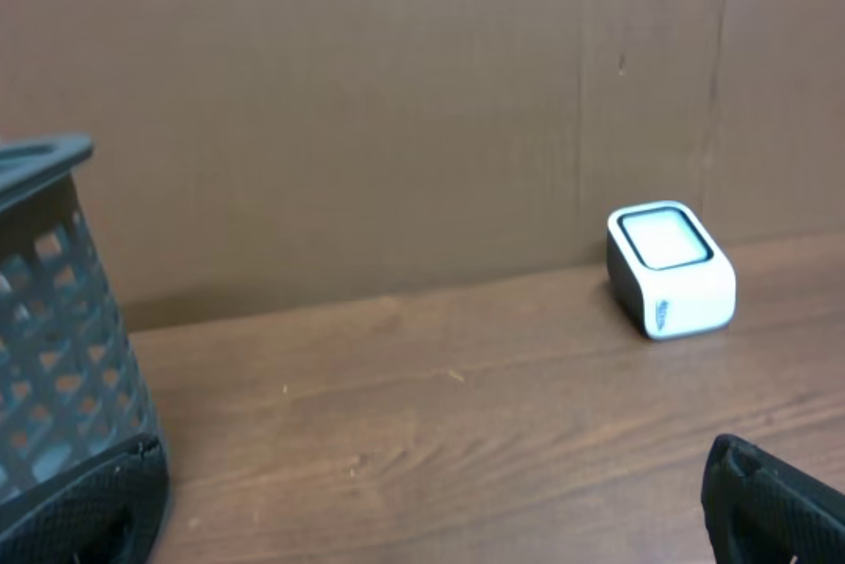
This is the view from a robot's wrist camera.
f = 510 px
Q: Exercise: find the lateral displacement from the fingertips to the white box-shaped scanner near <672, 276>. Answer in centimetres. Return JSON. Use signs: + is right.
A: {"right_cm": 22.8}
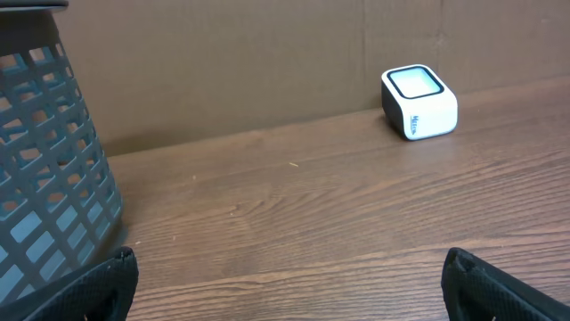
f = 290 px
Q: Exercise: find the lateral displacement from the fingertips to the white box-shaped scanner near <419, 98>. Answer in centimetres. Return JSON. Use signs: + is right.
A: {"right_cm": 21.2}
